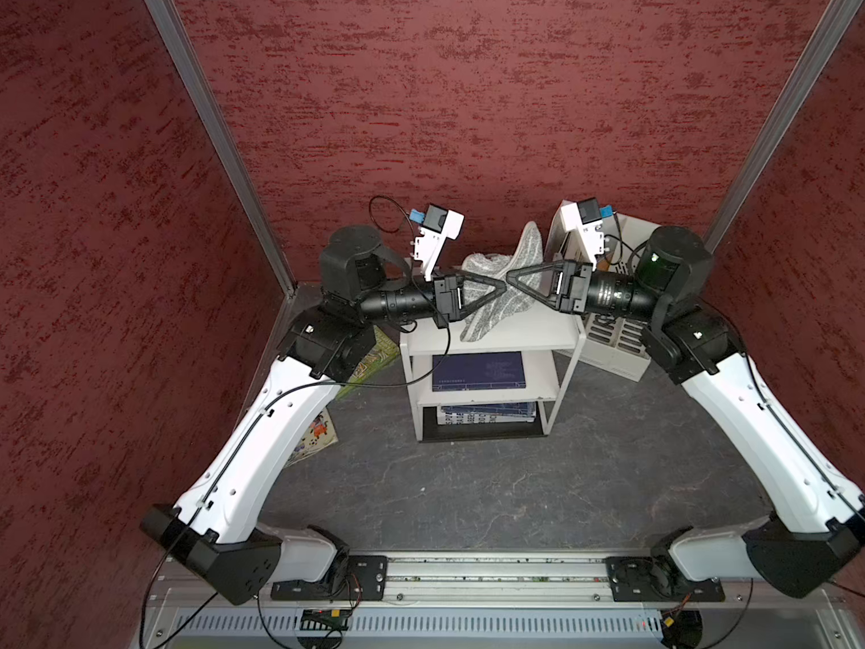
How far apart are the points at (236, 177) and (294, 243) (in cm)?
22.8
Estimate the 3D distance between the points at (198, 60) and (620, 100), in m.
0.845
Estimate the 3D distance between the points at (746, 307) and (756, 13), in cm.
61.0
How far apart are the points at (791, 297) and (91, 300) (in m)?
1.265
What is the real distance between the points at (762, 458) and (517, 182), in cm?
78.0
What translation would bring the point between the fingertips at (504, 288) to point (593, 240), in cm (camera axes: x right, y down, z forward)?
11.4, -6.1, -2.0
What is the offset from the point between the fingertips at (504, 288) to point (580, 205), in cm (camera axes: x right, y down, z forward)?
9.3, -10.1, -3.3
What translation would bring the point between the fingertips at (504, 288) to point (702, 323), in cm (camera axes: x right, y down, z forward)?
22.2, 4.7, -7.8
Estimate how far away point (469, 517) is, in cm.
82.7
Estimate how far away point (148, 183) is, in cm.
72.0
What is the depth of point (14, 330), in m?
0.511
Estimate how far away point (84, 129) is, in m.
0.606
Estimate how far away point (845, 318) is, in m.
0.739
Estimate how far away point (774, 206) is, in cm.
91.7
